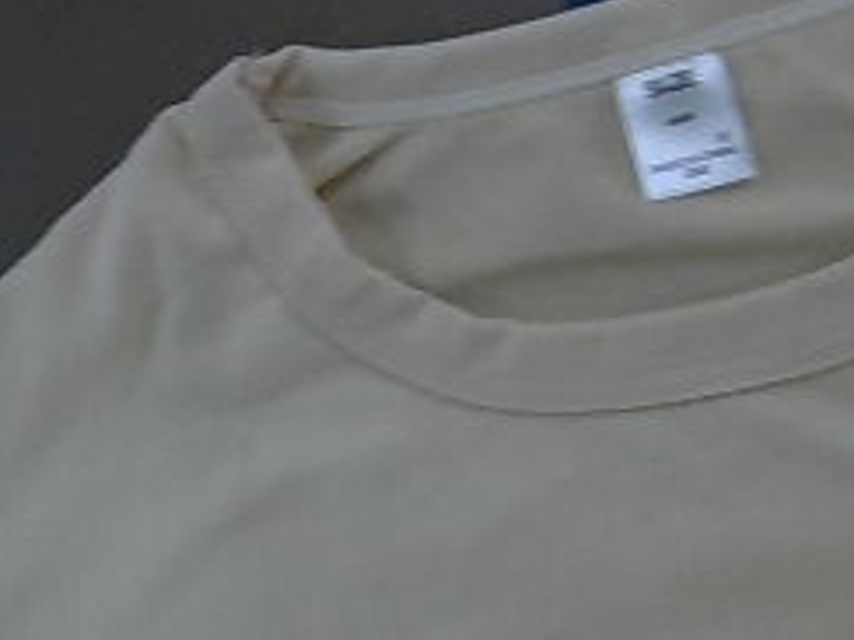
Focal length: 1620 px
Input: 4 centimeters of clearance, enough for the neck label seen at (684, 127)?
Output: yes
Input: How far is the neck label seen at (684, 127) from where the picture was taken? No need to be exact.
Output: The neck label seen at (684, 127) sits about 31 centimeters away.
